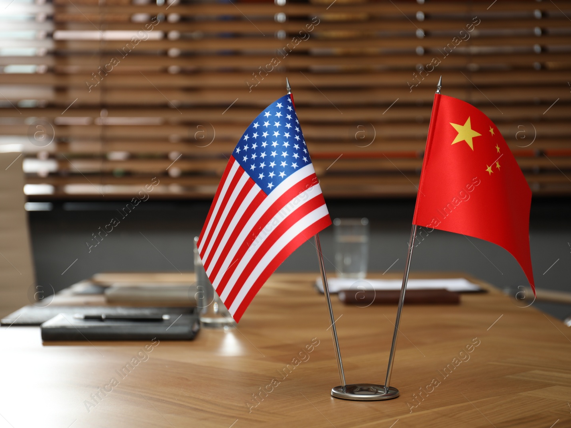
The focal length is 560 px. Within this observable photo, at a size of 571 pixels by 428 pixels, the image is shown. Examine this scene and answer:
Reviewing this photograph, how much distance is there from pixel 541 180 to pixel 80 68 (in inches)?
85.6

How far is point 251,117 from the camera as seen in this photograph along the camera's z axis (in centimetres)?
262

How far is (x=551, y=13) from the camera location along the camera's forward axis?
266 centimetres

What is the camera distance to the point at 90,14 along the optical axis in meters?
2.59

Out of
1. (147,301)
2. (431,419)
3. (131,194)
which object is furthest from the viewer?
(131,194)

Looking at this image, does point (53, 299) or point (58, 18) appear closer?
point (53, 299)

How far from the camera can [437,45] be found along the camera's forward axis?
2606 millimetres

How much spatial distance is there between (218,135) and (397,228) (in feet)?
3.08

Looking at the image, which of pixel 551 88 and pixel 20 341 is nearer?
pixel 20 341

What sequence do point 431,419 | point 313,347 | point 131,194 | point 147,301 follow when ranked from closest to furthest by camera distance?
point 431,419, point 313,347, point 147,301, point 131,194

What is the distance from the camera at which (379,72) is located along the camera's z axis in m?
2.64

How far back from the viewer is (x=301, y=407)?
2.05ft

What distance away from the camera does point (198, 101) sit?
2.61 metres

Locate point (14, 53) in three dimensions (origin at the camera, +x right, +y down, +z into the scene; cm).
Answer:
(-128, -76, 265)

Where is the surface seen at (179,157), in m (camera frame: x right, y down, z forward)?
(-0.49, -0.26, 2.61)

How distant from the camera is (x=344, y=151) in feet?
8.57

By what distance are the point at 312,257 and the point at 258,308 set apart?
4.61 ft

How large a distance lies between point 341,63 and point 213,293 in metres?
1.79

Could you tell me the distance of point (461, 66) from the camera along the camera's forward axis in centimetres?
264

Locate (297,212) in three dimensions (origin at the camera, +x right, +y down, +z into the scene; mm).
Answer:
(15, -1, 674)

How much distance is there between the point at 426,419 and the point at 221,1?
2.43 meters

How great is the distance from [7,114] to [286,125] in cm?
231

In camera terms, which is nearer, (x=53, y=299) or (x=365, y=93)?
(x=53, y=299)
